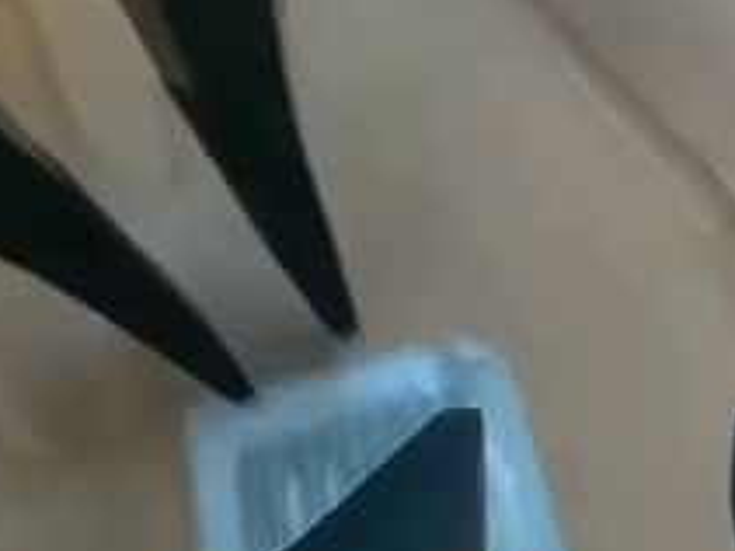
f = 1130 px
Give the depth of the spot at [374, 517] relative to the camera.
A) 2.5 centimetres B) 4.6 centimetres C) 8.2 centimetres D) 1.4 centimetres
C) 8.2 centimetres

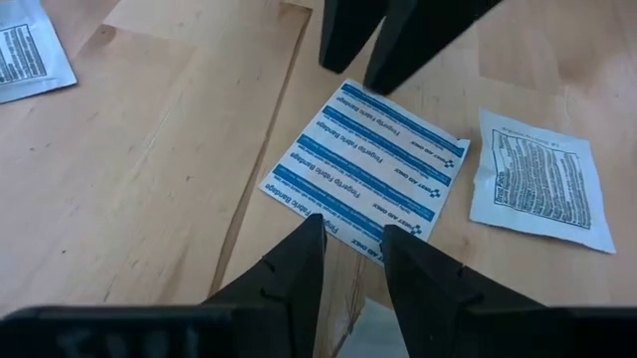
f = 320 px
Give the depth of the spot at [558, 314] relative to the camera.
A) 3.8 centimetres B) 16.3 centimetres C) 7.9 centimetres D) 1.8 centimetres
A) 3.8 centimetres

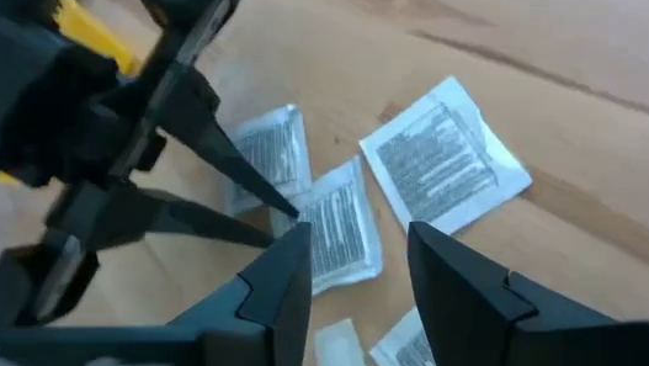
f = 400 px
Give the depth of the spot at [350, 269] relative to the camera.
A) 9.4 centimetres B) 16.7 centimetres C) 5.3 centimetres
B) 16.7 centimetres

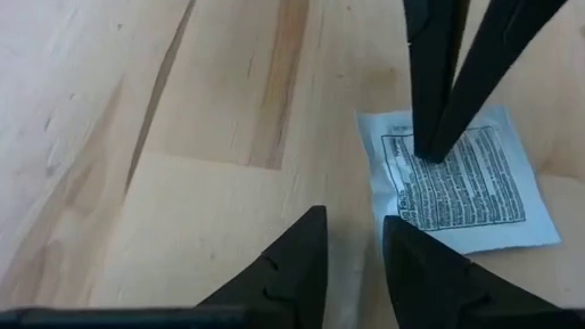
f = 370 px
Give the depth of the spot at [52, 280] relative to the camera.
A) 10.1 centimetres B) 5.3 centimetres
A) 10.1 centimetres

